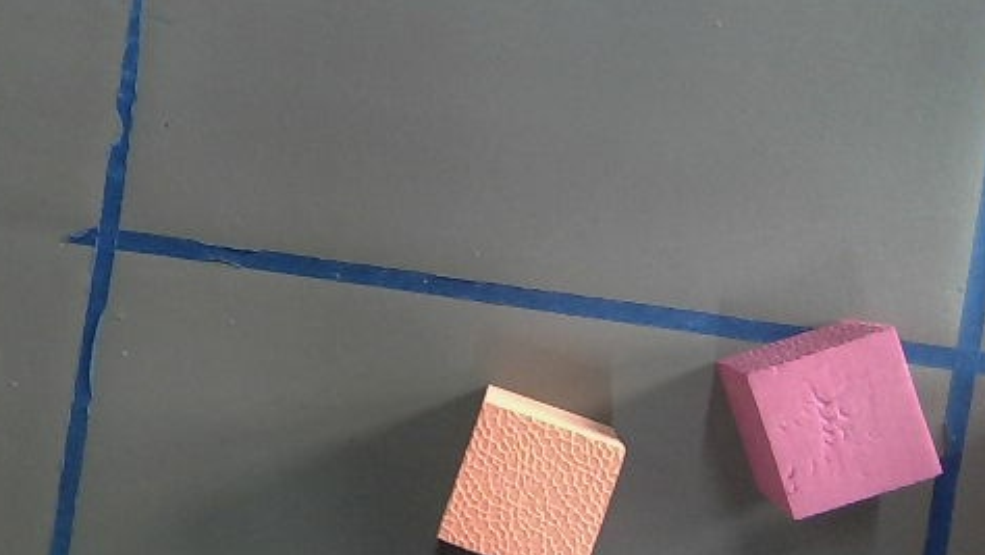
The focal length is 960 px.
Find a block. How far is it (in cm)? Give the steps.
Location: (832, 423)
Edges: (745, 445), (915, 390)
Apparent size = √((915 − 745)² + (445 − 390)²) = 179 px
Physical size ≈ 7.2 cm
Distance from the camera = focal length × physical size ÷ apparent size = 960 × 7.2 ÷ 179 = 38.6 cm
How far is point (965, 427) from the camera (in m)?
0.427
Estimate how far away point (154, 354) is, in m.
0.458
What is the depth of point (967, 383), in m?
0.427
